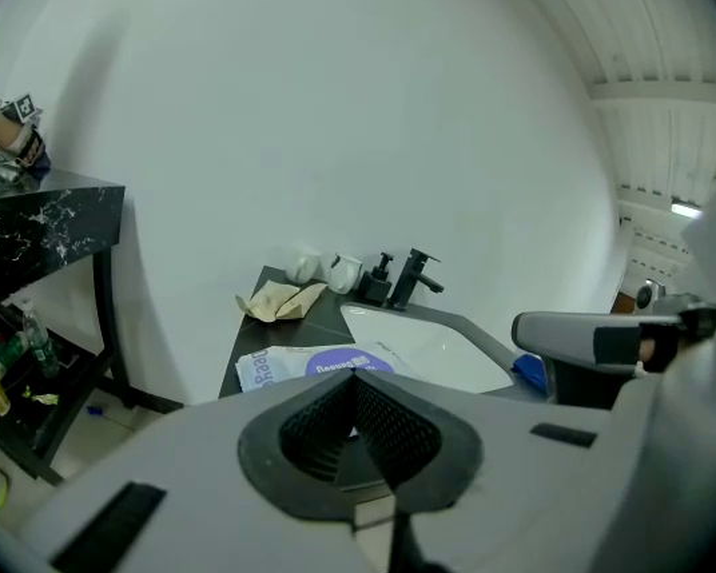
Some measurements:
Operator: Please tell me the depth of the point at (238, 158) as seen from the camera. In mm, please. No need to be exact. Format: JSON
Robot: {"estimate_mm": 361}
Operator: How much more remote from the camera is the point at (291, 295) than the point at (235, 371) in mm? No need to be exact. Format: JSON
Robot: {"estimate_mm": 167}
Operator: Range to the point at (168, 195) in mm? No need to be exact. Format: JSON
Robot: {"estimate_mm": 335}
